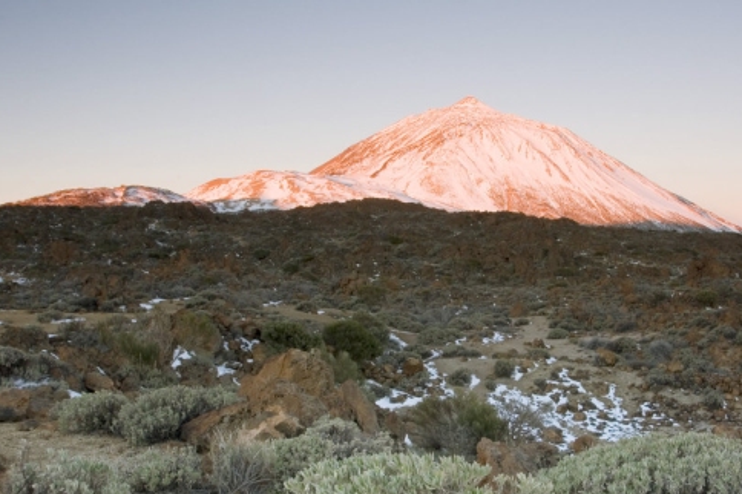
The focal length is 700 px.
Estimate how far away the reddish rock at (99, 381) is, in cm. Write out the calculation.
Endpoints: (83, 382), (114, 382)
Real span ≈ 35.4 cm
Apparent span = 114 − 83 = 31 px
Distance from the camera = focal length × real span ÷ apparent span = 700 × 35.4 ÷ 31 = 799.4 cm
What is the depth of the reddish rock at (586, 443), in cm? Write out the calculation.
Endpoints: (570, 449), (596, 437)
Real span ≈ 31.8 cm
Apparent span = √((596 − 570)² + (449 − 437)²) = 29 px
Distance from the camera = focal length × real span ÷ apparent span = 700 × 31.8 ÷ 29 = 767.6 cm
